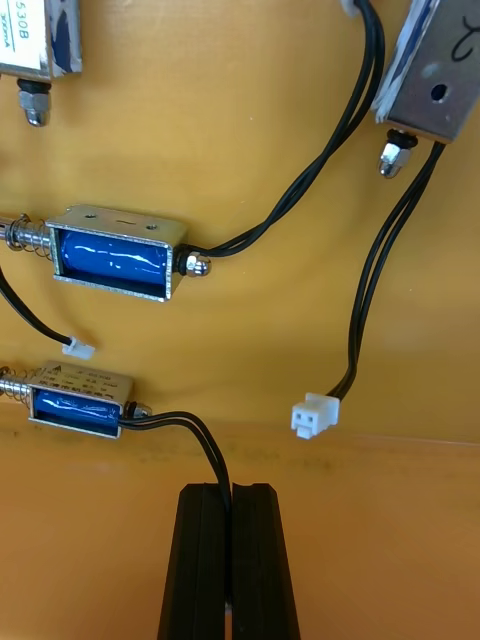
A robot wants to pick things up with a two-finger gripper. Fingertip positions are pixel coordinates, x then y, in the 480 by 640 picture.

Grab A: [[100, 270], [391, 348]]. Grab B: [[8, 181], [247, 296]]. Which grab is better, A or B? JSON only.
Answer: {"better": "B", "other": "finger_hits_object"}

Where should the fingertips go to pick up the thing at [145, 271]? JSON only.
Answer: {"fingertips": [[132, 167], [143, 308]]}

